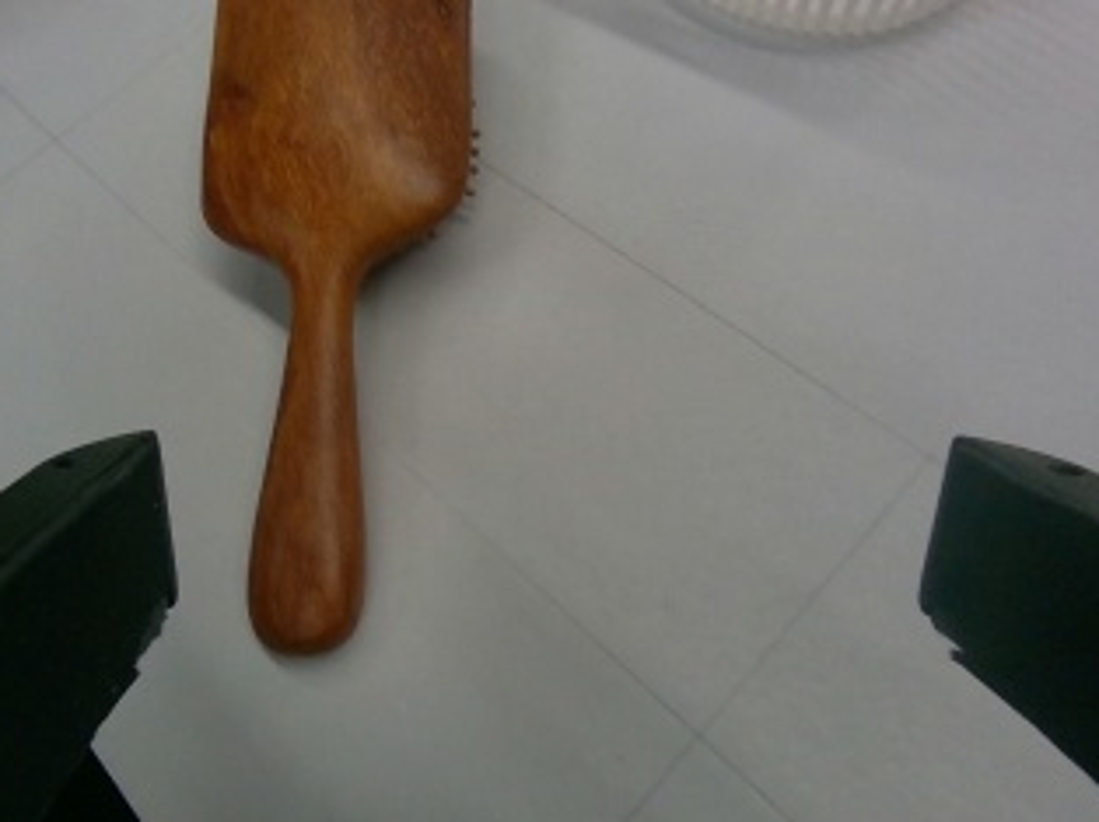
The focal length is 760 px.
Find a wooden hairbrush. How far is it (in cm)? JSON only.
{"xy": [337, 85], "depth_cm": 21.7}
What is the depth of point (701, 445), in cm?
20.4
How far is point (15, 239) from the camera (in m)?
0.274
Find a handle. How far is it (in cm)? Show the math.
Pixel: (309, 522)
Edges: (306, 285), (306, 652)
Span in pixels = 652 − 285 = 367 px
Real span ≈ 9.7 cm
Depth = focal length × real span / span in pixels = 760 × 9.7 / 367 = 20.1 cm
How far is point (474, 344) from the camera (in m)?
0.228
